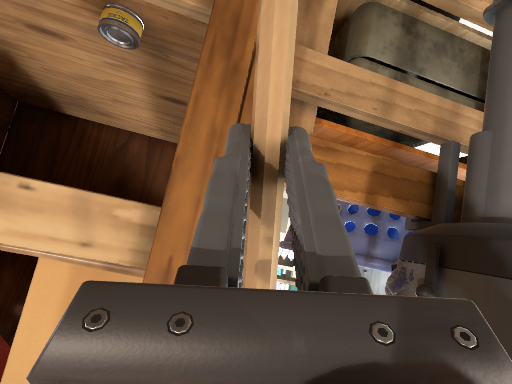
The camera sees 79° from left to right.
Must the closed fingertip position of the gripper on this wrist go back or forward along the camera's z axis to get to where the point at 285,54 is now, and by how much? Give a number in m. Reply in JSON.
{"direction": "back", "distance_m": 0.029}

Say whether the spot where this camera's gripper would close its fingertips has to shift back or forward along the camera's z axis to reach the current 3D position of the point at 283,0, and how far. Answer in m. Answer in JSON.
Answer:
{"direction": "back", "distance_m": 0.033}

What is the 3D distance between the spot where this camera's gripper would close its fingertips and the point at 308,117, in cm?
48.0

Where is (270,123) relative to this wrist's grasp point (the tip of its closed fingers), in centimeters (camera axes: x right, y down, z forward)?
(0.0, -0.3, -2.4)

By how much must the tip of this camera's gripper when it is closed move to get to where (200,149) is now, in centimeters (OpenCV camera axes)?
(-8.3, -3.1, 26.4)

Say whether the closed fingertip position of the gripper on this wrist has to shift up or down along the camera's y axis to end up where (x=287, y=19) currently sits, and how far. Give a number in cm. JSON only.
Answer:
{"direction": "up", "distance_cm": 4.7}

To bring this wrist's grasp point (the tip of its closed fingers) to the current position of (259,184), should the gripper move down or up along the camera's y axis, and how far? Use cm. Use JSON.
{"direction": "down", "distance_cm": 2.4}

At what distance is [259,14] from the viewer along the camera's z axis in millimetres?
139

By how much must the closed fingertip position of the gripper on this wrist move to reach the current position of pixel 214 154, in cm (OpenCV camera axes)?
(-6.4, -2.4, 26.8)

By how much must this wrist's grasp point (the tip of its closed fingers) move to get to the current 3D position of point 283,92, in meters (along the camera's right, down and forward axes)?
(0.006, -0.017, -0.026)

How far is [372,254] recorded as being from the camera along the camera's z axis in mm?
717

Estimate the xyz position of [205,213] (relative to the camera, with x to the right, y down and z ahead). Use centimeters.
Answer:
(-1.6, 0.7, 9.9)

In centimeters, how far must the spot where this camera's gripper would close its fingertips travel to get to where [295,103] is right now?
47.9

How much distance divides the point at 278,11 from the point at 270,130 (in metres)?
0.050

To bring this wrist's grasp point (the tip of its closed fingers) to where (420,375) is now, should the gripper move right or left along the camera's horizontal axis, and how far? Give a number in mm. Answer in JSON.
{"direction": "right", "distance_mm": 21}

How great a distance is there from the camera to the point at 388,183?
60.4 cm

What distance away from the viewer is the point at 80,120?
1.283 meters

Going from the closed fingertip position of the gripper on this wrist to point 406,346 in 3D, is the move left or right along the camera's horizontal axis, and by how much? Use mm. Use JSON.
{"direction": "right", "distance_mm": 20}
